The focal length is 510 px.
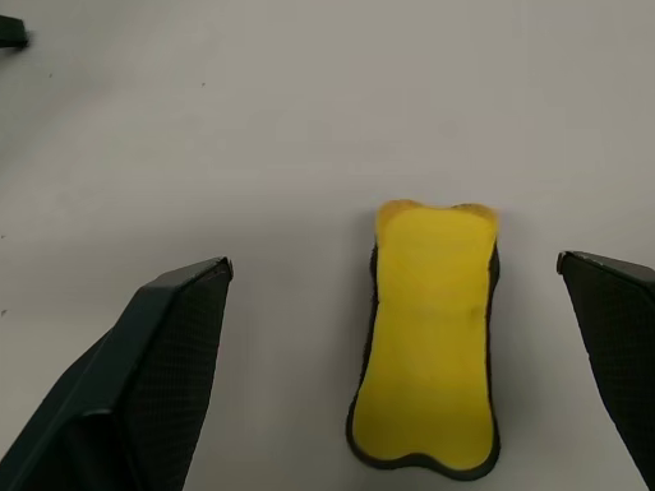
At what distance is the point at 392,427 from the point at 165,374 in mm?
70

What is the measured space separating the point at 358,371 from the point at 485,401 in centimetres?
3.7

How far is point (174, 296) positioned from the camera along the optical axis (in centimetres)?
7.6

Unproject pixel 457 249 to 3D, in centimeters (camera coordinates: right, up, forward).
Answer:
(3.5, -0.1, 13.6)

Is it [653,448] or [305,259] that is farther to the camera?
[305,259]

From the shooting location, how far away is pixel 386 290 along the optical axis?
136 mm

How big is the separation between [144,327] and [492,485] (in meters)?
0.102

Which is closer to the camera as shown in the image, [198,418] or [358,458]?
[198,418]

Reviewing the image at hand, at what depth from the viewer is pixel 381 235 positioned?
14.1 cm

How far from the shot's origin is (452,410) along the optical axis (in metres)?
0.123

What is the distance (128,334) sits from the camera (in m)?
0.070

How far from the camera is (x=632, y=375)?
0.079 meters

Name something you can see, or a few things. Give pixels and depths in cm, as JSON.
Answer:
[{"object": "eraser", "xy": [432, 337], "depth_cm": 12.9}]

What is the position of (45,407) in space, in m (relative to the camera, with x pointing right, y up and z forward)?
(-0.033, -0.019, 0.061)

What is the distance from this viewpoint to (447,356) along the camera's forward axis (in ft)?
0.418

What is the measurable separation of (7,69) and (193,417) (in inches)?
8.19

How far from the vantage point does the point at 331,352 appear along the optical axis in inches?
5.78

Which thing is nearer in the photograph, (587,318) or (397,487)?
(587,318)
